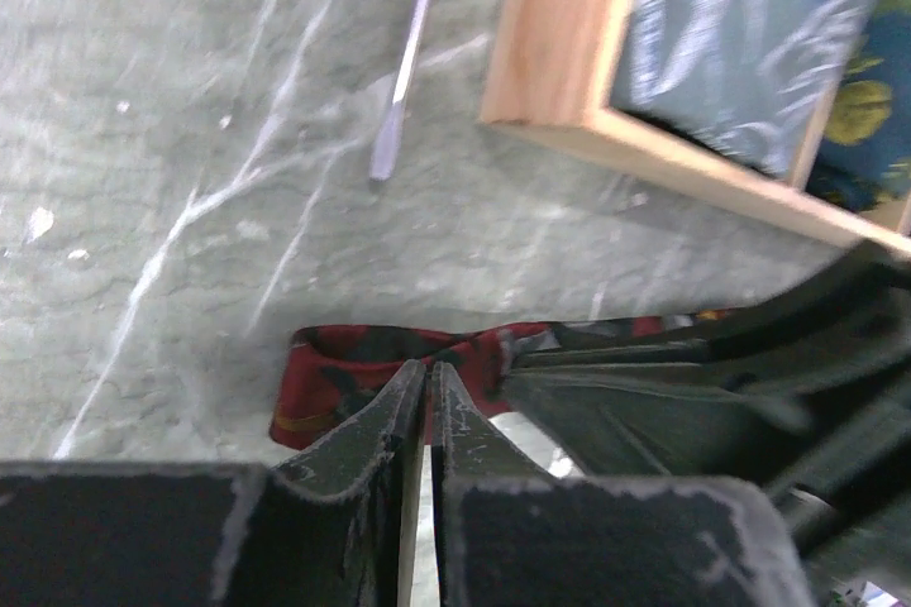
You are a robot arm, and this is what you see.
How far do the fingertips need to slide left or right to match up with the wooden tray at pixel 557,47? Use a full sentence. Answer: Measured sideways from the fingers, the position of the wooden tray at pixel 557,47 is 1.4 inches to the right.
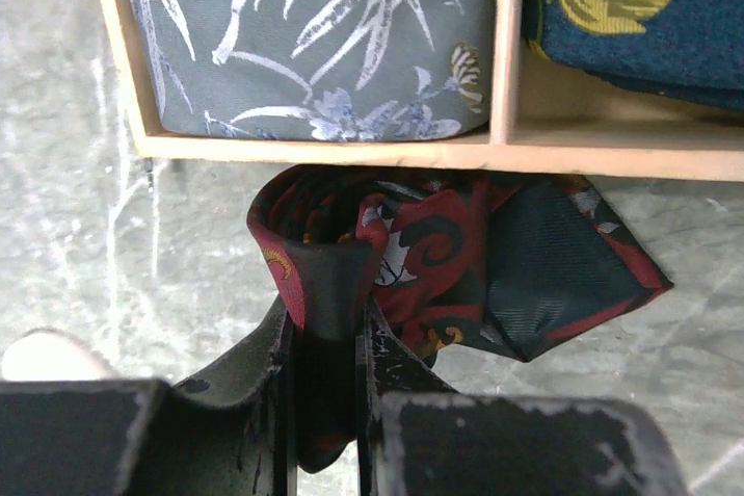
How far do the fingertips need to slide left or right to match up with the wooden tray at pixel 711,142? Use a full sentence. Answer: Measured sideways from the fingers, the position of the wooden tray at pixel 711,142 is 3.3 inches to the right.
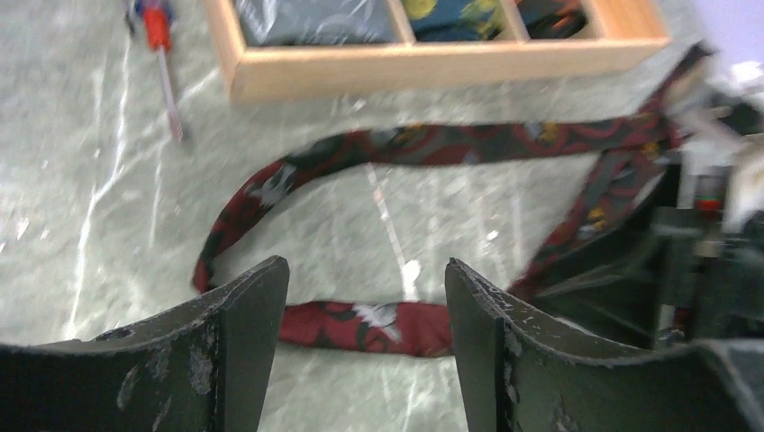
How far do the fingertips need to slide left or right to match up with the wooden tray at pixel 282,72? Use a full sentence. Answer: Measured sideways from the fingers, the position of the wooden tray at pixel 282,72 is 2.1 inches to the left.
